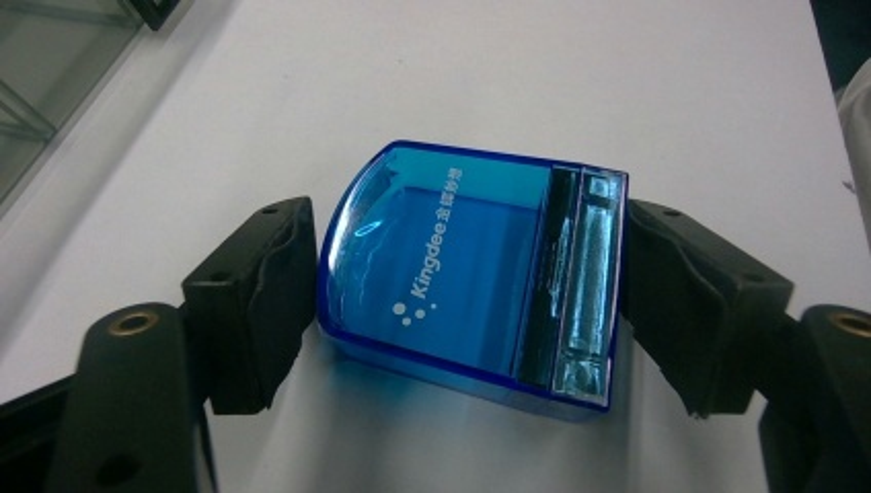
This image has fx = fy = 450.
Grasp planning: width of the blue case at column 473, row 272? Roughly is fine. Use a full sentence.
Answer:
To grasp the blue case at column 473, row 272, the gripper must open about 6 cm.
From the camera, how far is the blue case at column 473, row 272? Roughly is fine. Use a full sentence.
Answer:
The distance from the camera to the blue case at column 473, row 272 is 9 cm.
